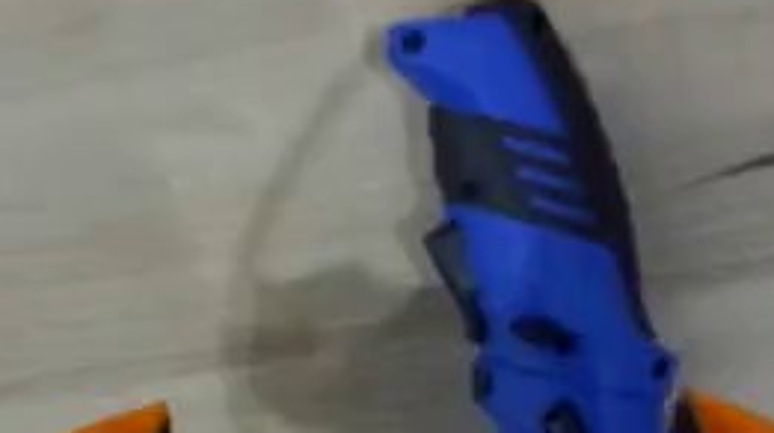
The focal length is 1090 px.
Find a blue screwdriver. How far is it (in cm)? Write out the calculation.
Location: (535, 238)
Edge pixels: (484, 408), (668, 353)
Size in the image = sqrt((668 - 484)^2 + (408 - 353)^2) = 192 px
Physical size: about 5.2 cm
Distance = focal length * physical size / size in the image = 1090 * 5.2 / 192 = 29.5 cm
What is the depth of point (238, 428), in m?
0.339
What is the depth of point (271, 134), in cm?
32.1
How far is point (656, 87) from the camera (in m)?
0.312
